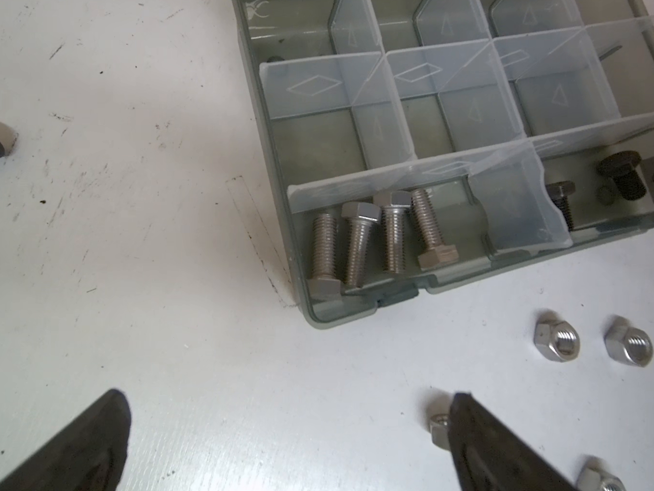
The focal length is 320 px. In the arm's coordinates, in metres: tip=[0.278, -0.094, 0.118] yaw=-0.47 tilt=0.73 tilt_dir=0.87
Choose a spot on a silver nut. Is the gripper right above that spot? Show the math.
Silver nut: pixel (555, 334)
Spot straight below the gripper: (254, 358)
Error right in the picture ≈ 0.200 m
Error up in the picture ≈ 0.011 m
Picture right, in the arm's axes = (cos(yaw), sin(yaw)) = (cos(-0.47), sin(-0.47)) = (0.892, -0.453)
Picture up, in the arm's axes = (-sin(yaw), cos(yaw)) = (0.453, 0.892)
Move = error right * picture right + error up * picture up = 0.200 * (0.892, -0.453) + 0.011 * (0.453, 0.892) = (0.183, -0.081) m
New position = tip + move = (0.278, -0.094) + (0.183, -0.081) = (0.461, -0.175) m
Length of the move = sqrt(0.183^2 + (-0.081)^2) = 0.200 m
Lined up (within 0.02 m)? 0.200 >= 0.02, so no
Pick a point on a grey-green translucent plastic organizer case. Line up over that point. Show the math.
Grey-green translucent plastic organizer case: pixel (461, 77)
Spot straight below the gripper: (254, 358)
Error right in the picture ≈ 0.134 m
Error up in the picture ≈ 0.170 m
Picture right, in the arm's axes = (cos(yaw), sin(yaw)) = (cos(-0.47), sin(-0.47)) = (0.892, -0.453)
Picture up, in the arm's axes = (-sin(yaw), cos(yaw)) = (0.453, 0.892)
Move = error right * picture right + error up * picture up = 0.134 * (0.892, -0.453) + 0.170 * (0.453, 0.892) = (0.197, 0.091) m
New position = tip + move = (0.278, -0.094) + (0.197, 0.091) = (0.475, -0.003) m
Length of the move = sqrt(0.197^2 + 0.091^2) = 0.217 m
Lined up before moving (within 0.02 m)? 0.217 >= 0.02, so no
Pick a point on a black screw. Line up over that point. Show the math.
Black screw: pixel (619, 165)
Spot straight below the gripper: (254, 358)
Error right in the picture ≈ 0.266 m
Error up in the picture ≈ 0.123 m
Picture right, in the arm's axes = (cos(yaw), sin(yaw)) = (cos(-0.47), sin(-0.47)) = (0.892, -0.453)
Picture up, in the arm's axes = (-sin(yaw), cos(yaw)) = (0.453, 0.892)
Move = error right * picture right + error up * picture up = 0.266 * (0.892, -0.453) + 0.123 * (0.453, 0.892) = (0.293, -0.011) m
New position = tip + move = (0.278, -0.094) + (0.293, -0.011) = (0.571, -0.105) m
Length of the move = sqrt(0.293^2 + (-0.011)^2) = 0.293 m
Lined up before moving (within 0.02 m)? 0.293 >= 0.02, so no
